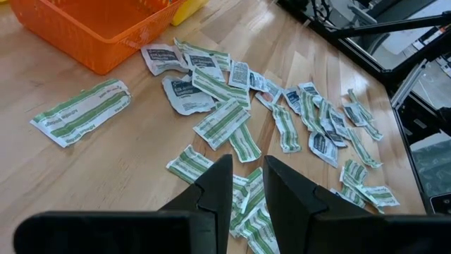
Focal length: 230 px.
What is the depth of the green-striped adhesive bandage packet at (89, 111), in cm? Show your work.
Real size ≈ 8.1 cm
Endpoints: (46, 133), (128, 92)
Apparent size = √((128 − 46)² + (133 − 92)²) = 92 px
Distance from the camera = focal length × real size / apparent size = 230 × 8.1 / 92 = 20.2 cm
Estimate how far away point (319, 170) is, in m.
0.318
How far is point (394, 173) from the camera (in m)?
0.418
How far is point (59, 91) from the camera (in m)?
0.205
